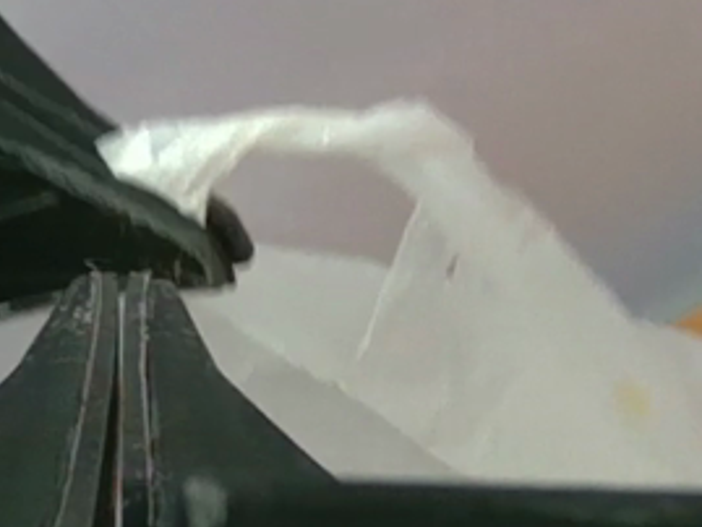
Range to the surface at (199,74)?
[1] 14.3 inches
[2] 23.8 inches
2

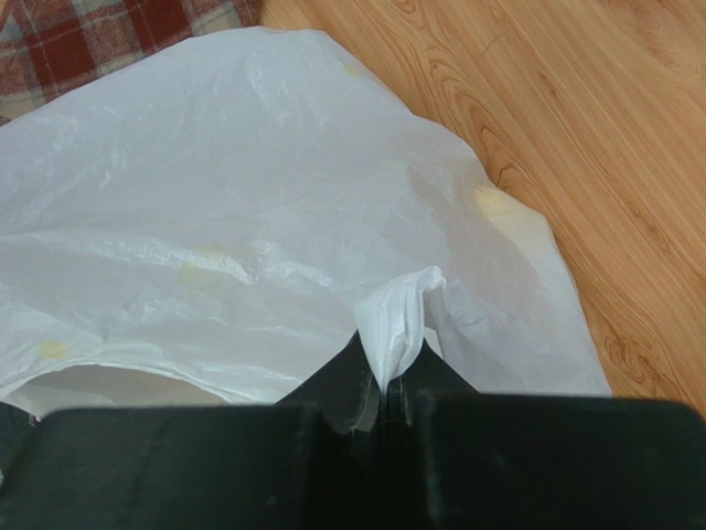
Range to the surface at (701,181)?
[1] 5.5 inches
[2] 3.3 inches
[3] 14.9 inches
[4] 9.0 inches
3

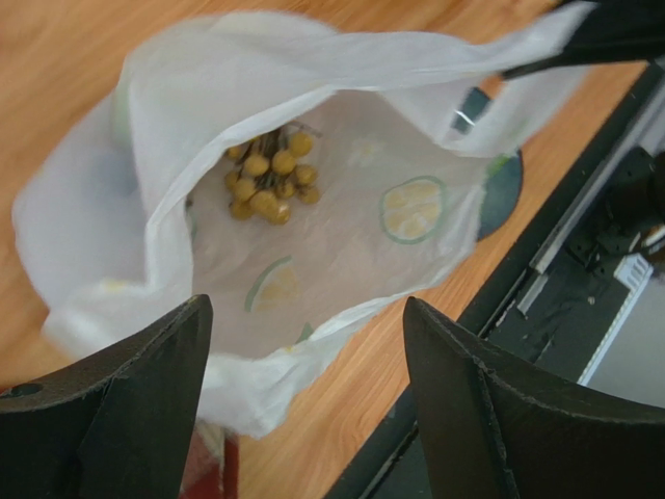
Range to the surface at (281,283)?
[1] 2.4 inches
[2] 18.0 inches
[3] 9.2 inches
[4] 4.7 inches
2

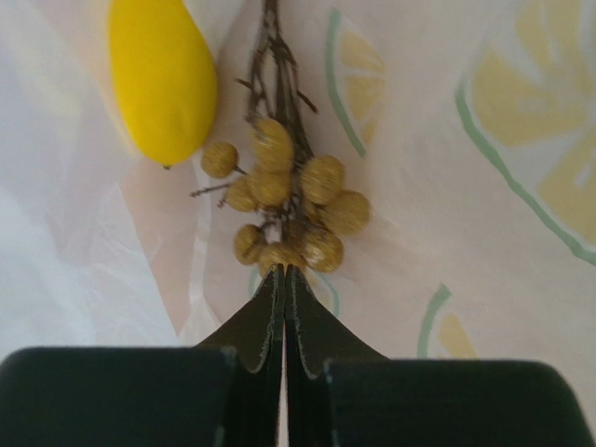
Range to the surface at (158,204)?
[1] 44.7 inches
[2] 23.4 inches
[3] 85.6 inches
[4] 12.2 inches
4

